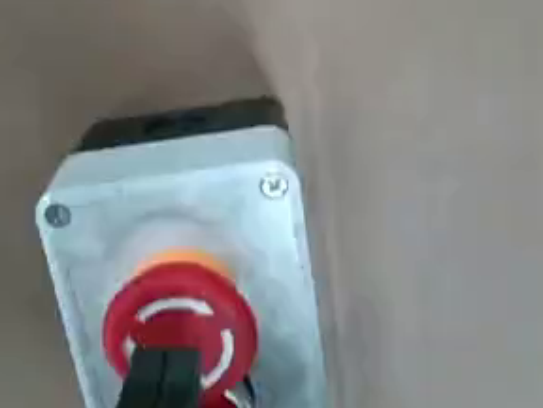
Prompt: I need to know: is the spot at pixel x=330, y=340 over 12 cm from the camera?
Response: Yes.

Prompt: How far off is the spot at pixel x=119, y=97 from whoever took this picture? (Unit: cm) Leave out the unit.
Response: 25

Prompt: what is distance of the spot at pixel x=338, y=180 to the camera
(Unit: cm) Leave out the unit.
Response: 26

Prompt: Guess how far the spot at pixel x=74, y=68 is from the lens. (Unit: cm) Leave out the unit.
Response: 24

